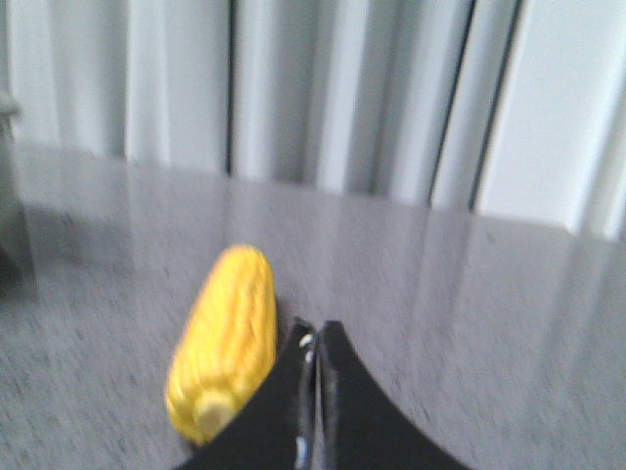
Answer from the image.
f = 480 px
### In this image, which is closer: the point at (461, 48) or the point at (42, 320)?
point at (42, 320)

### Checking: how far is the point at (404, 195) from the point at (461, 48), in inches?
8.3

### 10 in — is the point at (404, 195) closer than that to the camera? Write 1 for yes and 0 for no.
0

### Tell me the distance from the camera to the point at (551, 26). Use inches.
23.6

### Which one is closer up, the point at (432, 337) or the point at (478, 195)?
point at (432, 337)

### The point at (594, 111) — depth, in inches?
24.5

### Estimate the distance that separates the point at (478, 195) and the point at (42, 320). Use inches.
22.3

